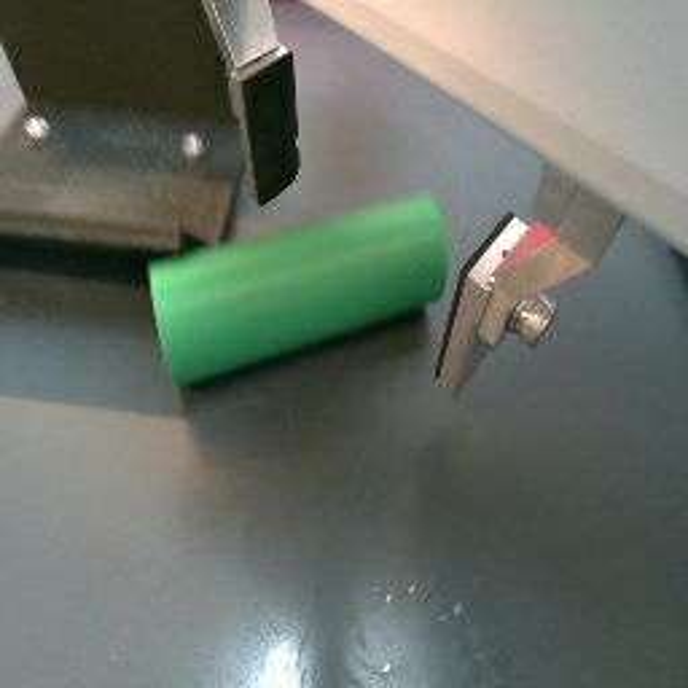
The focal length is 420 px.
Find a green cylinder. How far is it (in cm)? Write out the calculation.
Pixel: (229, 307)
Edges: (159, 326), (445, 250)
Span in pixels = √((445 - 159)² + (326 - 250)²) = 296 px
Real span ≈ 9.8 cm
Depth = focal length × real span / span in pixels = 420 × 9.8 / 296 = 13.9 cm
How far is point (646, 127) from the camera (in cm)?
5.6
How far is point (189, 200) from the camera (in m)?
0.186
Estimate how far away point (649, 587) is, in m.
0.125
